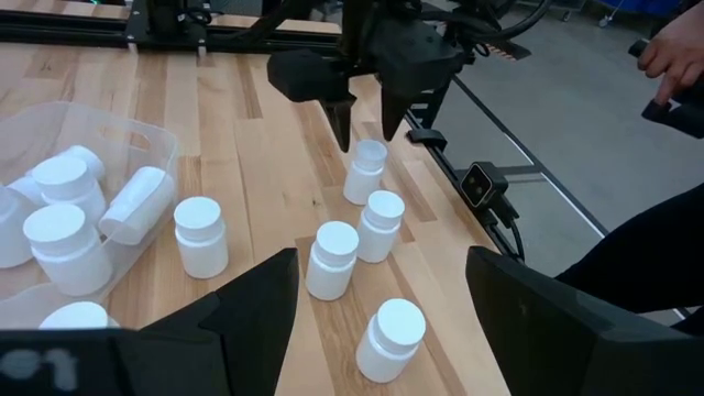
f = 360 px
(1) Is the bottle seen at (x=392, y=337) at a distance of less than 300mm from the tips of the gripper fingers? (yes/no)
Solution: yes
